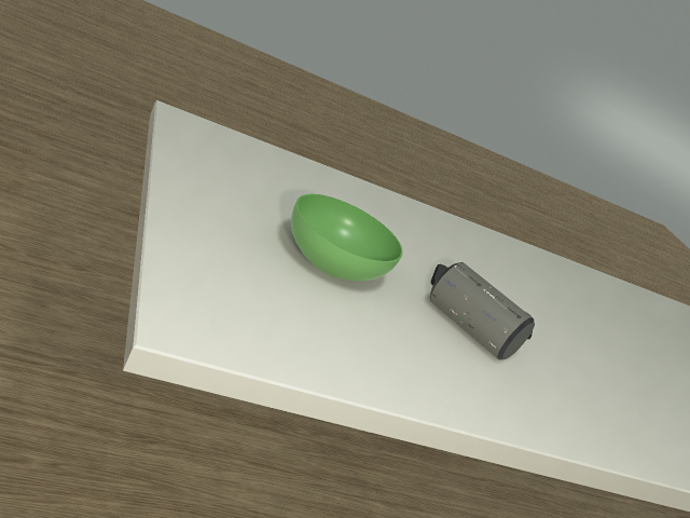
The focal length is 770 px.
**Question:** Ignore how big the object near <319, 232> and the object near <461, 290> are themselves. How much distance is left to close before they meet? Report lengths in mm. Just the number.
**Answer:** 58

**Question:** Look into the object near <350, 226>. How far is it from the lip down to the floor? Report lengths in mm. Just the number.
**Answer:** 51

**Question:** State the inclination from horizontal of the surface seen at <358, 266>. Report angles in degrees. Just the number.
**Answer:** 80

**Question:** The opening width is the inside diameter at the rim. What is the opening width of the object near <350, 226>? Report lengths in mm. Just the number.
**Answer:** 140

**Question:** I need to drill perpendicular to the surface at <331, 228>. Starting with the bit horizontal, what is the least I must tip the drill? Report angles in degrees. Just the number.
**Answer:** 42

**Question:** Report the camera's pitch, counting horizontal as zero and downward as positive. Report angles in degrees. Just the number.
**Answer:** 24

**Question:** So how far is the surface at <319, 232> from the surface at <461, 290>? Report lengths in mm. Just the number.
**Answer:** 196

